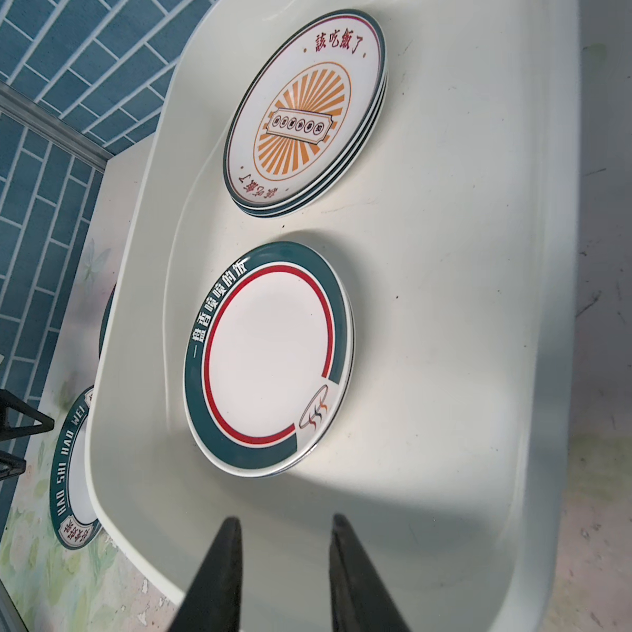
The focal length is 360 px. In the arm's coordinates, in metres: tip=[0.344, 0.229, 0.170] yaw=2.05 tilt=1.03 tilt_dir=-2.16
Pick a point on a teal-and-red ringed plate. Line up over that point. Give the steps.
Teal-and-red ringed plate: at (269, 359)
Going straight down, the gripper lands at: (439, 507)
Gap right in the picture ≈ -0.112 m
Gap up in the picture ≈ 0.100 m
Picture right, in the arm's axes = (cos(yaw), sin(yaw)) = (cos(2.05), sin(2.05)) = (-0.461, 0.887)
Picture up, in the arm's axes = (-sin(yaw), cos(yaw)) = (-0.887, -0.461)
Move = gap right × picture right + gap up × picture up = -0.112 × (-0.461, 0.887) + 0.100 × (-0.887, -0.461) = (-0.037, -0.145) m
New position = tip + move = (0.344, 0.229) + (-0.037, -0.145) = (0.307, 0.084) m
Length of the move = √((-0.037)² + (-0.145)²) = 0.150 m
Already lined up (within 0.02 m)? 0.150 ≥ 0.02, so no
